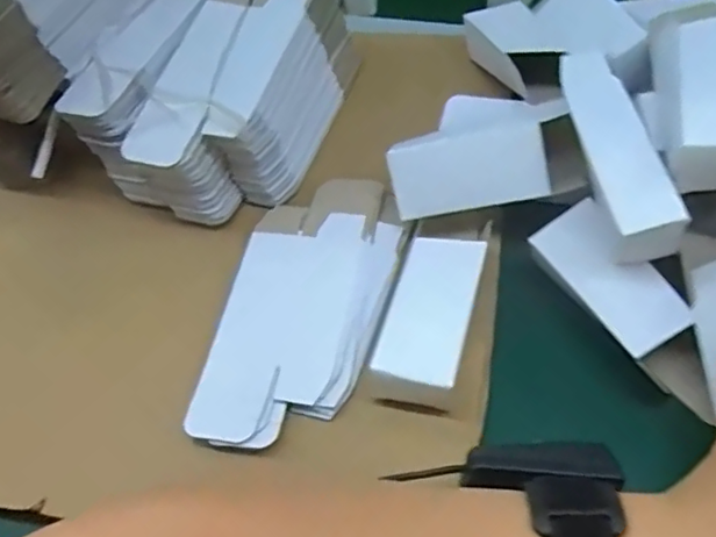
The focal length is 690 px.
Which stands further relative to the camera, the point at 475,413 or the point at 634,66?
the point at 634,66

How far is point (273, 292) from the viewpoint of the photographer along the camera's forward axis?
1.328 feet

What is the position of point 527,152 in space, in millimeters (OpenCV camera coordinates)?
(97, -66, 393)

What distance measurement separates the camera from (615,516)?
0.256 meters

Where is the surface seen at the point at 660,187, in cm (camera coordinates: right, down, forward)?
(15.0, -4.0, 33.9)

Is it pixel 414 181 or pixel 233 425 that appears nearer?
pixel 233 425

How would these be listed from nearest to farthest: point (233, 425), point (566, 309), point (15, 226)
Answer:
point (233, 425) → point (566, 309) → point (15, 226)

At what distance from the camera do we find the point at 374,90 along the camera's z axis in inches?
21.71

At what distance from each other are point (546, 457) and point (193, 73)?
304mm

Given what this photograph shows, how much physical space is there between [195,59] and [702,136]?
0.973 ft

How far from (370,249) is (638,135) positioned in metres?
0.162

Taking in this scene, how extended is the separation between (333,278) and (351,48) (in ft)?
0.666

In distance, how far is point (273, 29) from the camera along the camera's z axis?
0.438 meters

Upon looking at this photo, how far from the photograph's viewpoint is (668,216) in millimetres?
333

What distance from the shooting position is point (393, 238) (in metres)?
0.422

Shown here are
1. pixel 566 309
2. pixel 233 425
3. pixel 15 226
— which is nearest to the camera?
pixel 233 425

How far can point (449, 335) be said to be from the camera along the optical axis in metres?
0.350

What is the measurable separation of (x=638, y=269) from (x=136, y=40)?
336 mm

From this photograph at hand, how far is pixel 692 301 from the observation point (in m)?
0.358

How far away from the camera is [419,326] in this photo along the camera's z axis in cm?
35.7

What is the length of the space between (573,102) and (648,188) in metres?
0.061

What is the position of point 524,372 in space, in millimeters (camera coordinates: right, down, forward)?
(94, 59, 386)
